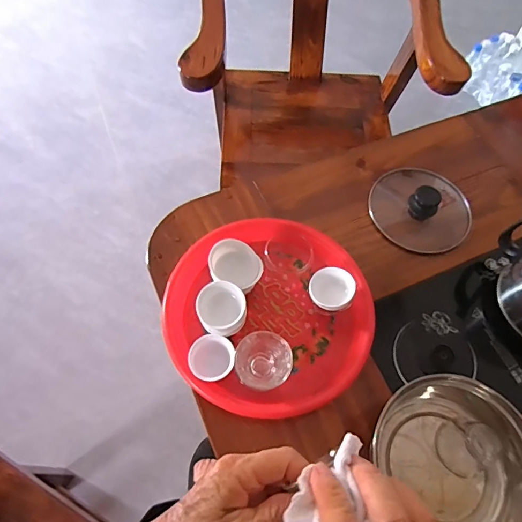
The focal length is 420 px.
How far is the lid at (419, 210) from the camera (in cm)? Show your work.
Edges: (368, 210), (471, 210)
Actual size ≈ 15.4 cm
Size in pixels = 471 - 368 = 103 px
Distance = focal length · actual size / size in pixels = 420 · 15.4 / 103 = 62.8 cm
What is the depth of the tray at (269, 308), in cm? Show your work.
Edges: (161, 318), (375, 318)
Actual size ≈ 26.2 cm
Size in pixels = 375 - 161 = 214 px
Distance = focal length · actual size / size in pixels = 420 · 26.2 / 214 = 51.4 cm
